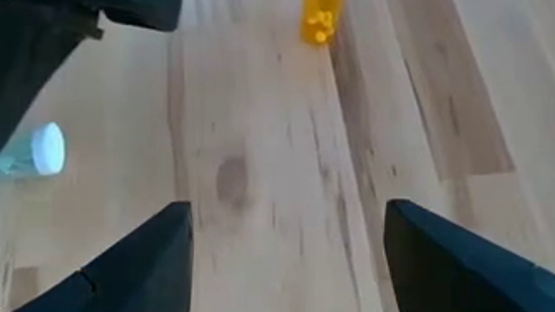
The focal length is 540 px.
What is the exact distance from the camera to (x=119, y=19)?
0.202 m

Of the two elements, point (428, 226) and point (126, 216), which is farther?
point (126, 216)

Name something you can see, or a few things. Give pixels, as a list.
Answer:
- green bottle (5, 154)

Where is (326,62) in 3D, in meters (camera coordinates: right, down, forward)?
(0.029, -0.057, 0.323)

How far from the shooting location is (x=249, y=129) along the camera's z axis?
30.0 cm

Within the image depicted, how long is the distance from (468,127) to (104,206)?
0.668ft

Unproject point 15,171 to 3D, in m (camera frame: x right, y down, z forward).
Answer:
(-0.135, 0.008, 0.270)

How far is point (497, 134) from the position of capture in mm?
306

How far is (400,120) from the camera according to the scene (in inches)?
12.08

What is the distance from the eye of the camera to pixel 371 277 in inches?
10.48

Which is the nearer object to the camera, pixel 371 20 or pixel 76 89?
pixel 76 89

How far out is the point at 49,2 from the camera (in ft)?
0.666

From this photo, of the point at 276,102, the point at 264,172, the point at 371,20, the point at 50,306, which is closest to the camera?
the point at 50,306

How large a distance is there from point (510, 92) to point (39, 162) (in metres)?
0.264

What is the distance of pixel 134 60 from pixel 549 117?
0.796ft

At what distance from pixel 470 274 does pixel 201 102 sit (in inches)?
9.65

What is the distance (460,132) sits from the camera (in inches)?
12.03

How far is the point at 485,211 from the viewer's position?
0.285 m
